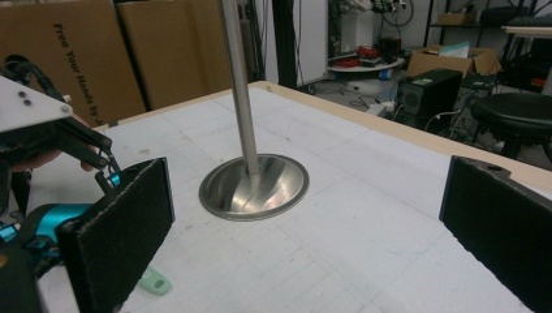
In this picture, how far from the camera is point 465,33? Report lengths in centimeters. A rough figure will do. 281 centimetres
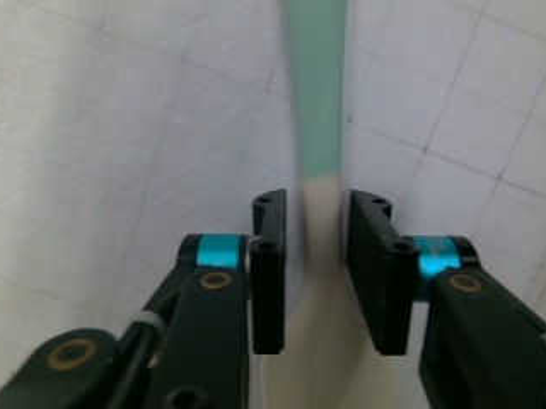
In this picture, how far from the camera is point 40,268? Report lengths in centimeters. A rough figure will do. 11 centimetres
